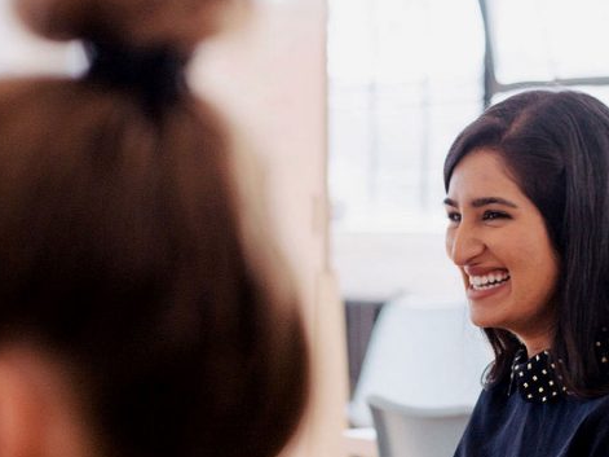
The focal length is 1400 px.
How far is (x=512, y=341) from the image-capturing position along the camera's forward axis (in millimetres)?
2055

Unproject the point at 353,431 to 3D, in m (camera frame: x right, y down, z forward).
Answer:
(0.12, 0.48, 3.33)

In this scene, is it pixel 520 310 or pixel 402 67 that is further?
pixel 402 67

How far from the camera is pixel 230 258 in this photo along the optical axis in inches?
27.5

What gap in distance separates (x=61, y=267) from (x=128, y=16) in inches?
5.4

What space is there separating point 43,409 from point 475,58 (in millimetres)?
6155

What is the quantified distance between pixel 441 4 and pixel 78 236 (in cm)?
627

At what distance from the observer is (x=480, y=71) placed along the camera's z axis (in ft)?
21.9

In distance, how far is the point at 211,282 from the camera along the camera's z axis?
0.69m

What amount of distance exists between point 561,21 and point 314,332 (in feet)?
18.9

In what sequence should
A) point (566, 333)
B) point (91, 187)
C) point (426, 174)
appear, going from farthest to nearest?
point (426, 174) → point (566, 333) → point (91, 187)

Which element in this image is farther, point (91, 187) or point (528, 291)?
point (528, 291)

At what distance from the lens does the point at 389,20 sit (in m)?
7.04

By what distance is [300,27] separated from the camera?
400cm

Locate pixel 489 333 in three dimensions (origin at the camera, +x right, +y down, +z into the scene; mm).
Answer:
(277, 157, 2087)

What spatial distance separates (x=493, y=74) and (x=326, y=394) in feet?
19.4

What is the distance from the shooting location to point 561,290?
1821mm

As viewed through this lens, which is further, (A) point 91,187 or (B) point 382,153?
(B) point 382,153

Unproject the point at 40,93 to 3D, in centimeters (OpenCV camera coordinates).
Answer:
(-13, -7, 72)

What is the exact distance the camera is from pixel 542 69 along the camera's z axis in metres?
6.41

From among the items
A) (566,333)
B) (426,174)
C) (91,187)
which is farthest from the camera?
(426,174)

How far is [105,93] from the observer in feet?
2.36

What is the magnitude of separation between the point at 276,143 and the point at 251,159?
7cm
